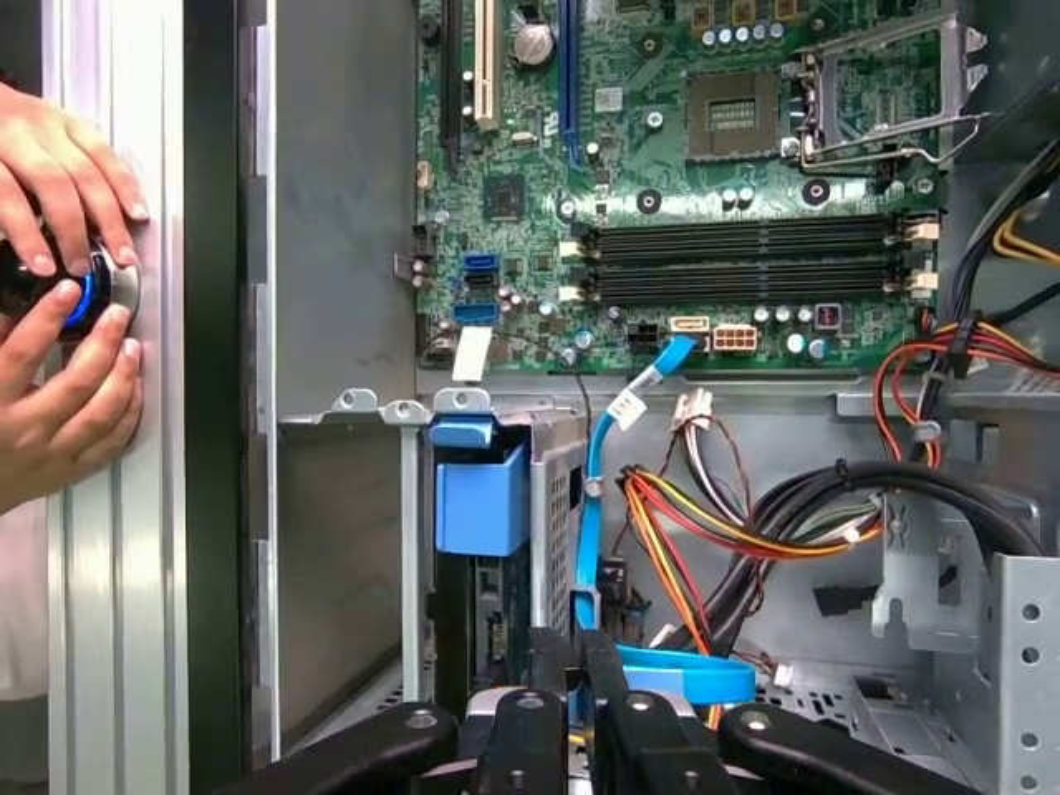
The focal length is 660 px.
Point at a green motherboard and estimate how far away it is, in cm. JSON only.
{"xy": [620, 197], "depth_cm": 32.2}
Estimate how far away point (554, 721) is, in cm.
10.5
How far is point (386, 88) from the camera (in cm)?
32.0
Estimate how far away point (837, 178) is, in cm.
29.8
